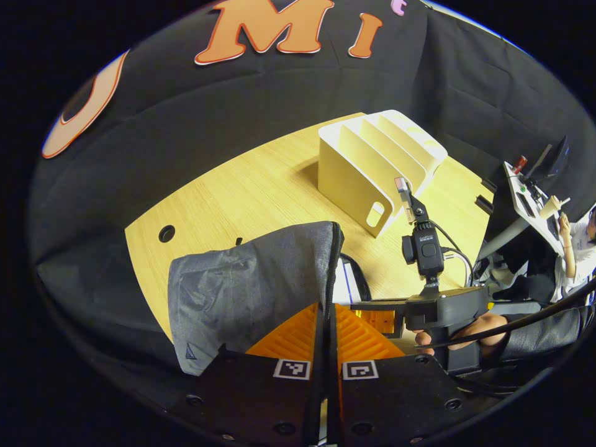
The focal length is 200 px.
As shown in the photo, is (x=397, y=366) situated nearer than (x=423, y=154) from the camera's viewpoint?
Yes

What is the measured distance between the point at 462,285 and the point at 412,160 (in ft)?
1.295

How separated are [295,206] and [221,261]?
243mm

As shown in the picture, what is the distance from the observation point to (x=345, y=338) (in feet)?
0.299

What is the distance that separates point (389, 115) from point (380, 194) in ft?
1.307

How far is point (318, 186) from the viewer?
52.5 centimetres

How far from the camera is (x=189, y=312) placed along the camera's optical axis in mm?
298

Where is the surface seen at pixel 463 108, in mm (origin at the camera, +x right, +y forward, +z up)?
(861, 608, 738)

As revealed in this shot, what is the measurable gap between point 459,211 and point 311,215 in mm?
481

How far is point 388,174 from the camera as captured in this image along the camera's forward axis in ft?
1.338

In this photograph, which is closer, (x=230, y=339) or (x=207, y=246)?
(x=230, y=339)

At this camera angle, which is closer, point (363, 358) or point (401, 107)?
point (363, 358)

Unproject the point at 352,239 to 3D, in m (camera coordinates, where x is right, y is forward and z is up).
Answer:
(0.126, 0.449, -0.042)

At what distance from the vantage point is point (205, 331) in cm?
28.1

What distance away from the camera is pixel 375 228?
1.420ft

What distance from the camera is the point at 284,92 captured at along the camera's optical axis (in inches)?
19.56

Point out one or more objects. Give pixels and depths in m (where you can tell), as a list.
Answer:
- cream bookshelf (374,167): 0.429 m
- book (344,282)
- grey schoolbag (250,285)
- person (585,242)
- wooden table (250,186): 0.551 m

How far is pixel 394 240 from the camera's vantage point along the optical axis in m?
0.443
